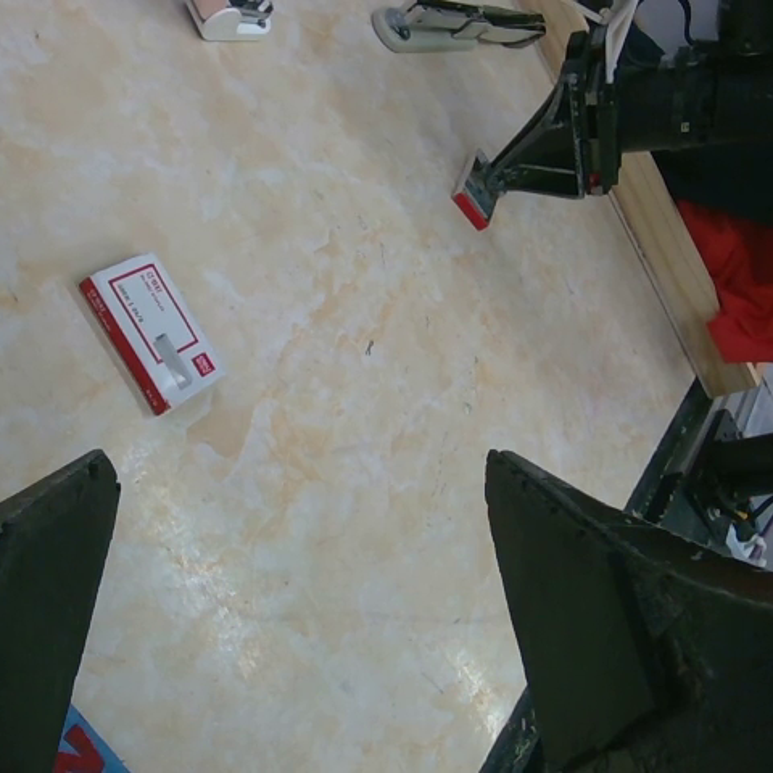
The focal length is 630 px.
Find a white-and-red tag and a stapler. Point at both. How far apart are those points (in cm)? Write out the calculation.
White-and-red tag: pixel (148, 334), depth ≈ 28.2 cm
Stapler: pixel (458, 24), depth ≈ 55.2 cm
Gap in the image plane ≈ 36.3 cm
Depth gap = 55.2 − 28.2 = 27.0 cm
Total distance = √(gap in the image plane² + depth gap²) = √(36.3² + 27.0²) = 45.2 cm
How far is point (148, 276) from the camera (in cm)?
29.1
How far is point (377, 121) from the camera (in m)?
0.468
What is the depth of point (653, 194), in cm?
69.9
